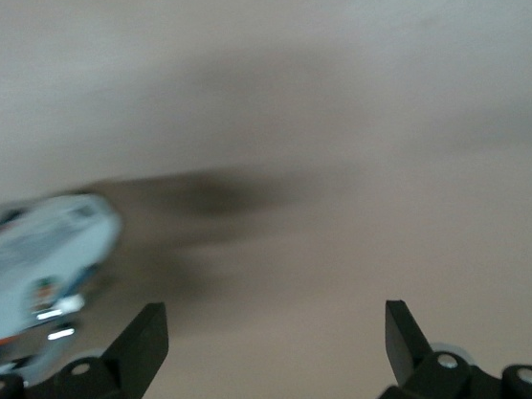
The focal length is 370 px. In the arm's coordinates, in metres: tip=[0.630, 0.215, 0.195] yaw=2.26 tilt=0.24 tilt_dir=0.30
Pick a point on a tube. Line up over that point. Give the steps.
Tube: at (46, 262)
Going straight down, the gripper lands at: (305, 169)
Offset right in the image ~ -0.186 m
Offset up in the image ~ -0.041 m
Image right, in the arm's axes = (cos(yaw), sin(yaw)) = (cos(2.26), sin(2.26)) = (-0.636, 0.772)
Image up, in the arm's axes = (-sin(yaw), cos(yaw)) = (-0.772, -0.636)
Move = offset right * image right + offset up * image up = -0.186 * (-0.636, 0.772) + (-0.041) * (-0.772, -0.636) = (0.150, -0.118) m
Goal = tip + move = (0.630, 0.215) + (0.150, -0.118) = (0.780, 0.097) m
Distance to move = sqrt(0.150**2 + (-0.118)**2) = 0.191 m
Lined up before moving (within 0.02 m)? 0.191 >= 0.02, so no
